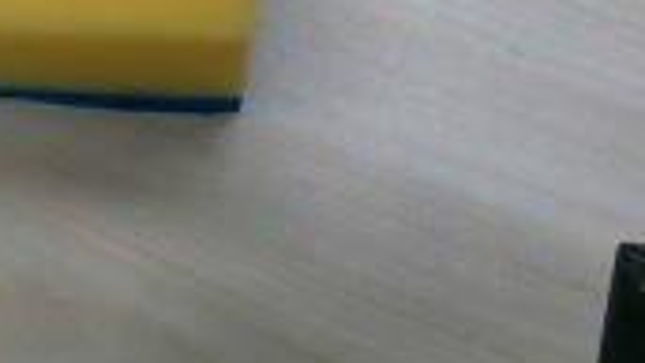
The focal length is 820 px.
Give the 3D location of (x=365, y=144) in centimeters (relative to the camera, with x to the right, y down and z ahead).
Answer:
(0.7, -0.6, 14.7)

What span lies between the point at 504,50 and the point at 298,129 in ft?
0.135

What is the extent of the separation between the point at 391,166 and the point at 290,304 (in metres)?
0.030

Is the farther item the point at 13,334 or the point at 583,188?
the point at 583,188

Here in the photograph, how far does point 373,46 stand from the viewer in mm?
151

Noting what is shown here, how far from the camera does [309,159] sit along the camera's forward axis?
14.4 cm

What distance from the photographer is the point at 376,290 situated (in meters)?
0.141

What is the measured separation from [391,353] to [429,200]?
0.028 metres

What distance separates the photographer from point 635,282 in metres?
0.090

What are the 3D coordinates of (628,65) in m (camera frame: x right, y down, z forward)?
(0.055, -0.021, 0.159)

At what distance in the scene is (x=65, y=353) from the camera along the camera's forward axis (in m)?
0.129

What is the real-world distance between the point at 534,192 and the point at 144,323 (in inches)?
2.83

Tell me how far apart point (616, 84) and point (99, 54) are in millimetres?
94

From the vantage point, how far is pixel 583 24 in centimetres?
16.0

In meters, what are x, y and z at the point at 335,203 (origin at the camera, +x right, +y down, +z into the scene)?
(0.002, 0.004, 0.143)

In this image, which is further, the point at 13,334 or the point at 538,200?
the point at 538,200

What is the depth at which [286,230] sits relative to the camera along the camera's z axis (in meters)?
0.140

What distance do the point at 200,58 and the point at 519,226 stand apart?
0.211 ft

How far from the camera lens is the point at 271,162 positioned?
14.3 cm

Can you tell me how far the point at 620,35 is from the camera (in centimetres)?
16.0
